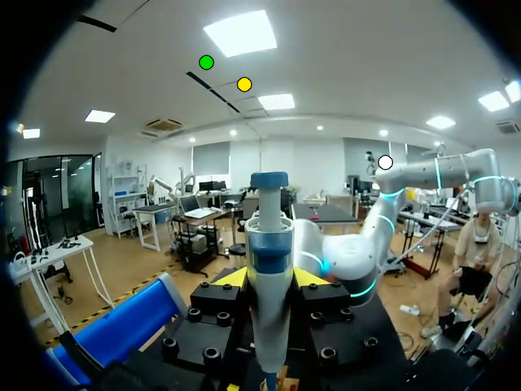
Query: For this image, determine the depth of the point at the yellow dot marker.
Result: 2.12 m
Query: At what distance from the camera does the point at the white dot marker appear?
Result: 1.94 m
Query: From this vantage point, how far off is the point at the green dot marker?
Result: 1.43 m
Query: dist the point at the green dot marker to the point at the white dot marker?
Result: 2.64 m
